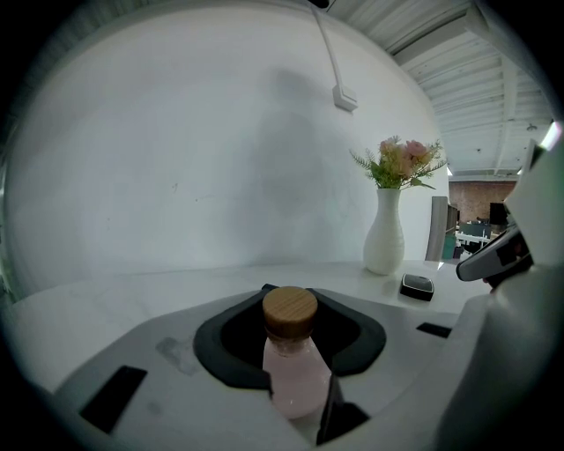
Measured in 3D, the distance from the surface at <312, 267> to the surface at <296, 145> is 332 mm.
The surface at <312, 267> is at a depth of 324 mm.
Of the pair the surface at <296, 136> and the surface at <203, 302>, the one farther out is the surface at <296, 136>.
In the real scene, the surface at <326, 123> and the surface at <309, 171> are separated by 187 mm, point to point.
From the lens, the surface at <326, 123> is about 357 mm away.
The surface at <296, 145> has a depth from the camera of 337 mm.
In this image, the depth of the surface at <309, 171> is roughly 358 mm.
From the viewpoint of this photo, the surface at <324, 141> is 362 mm away.
